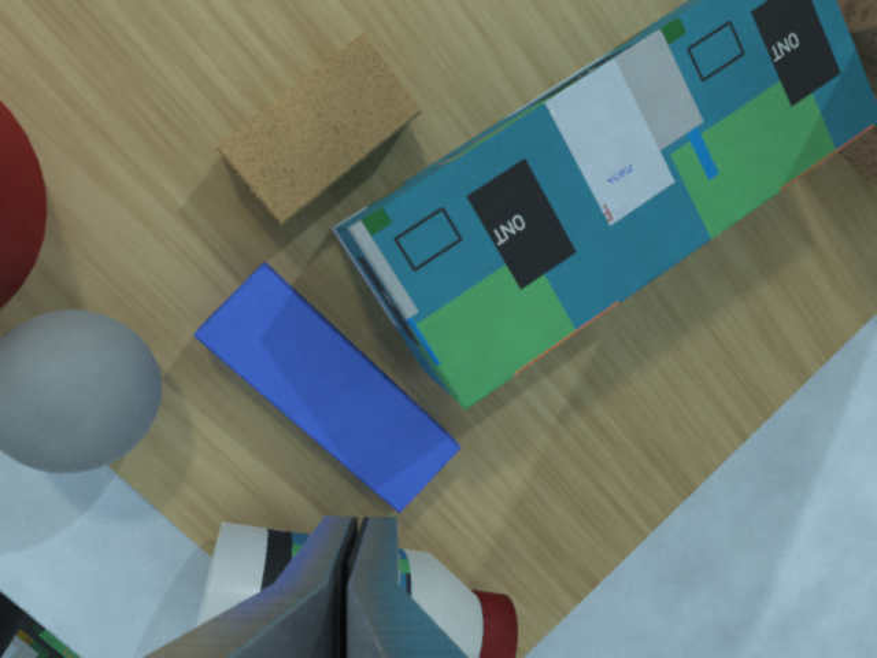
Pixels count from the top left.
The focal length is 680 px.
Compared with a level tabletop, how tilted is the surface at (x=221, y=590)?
38 deg
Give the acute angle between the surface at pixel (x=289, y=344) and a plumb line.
90 deg
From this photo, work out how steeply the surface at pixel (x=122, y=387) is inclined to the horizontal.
48 deg
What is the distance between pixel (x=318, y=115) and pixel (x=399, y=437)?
11.1 cm
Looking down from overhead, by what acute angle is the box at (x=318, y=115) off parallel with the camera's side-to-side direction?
39 deg
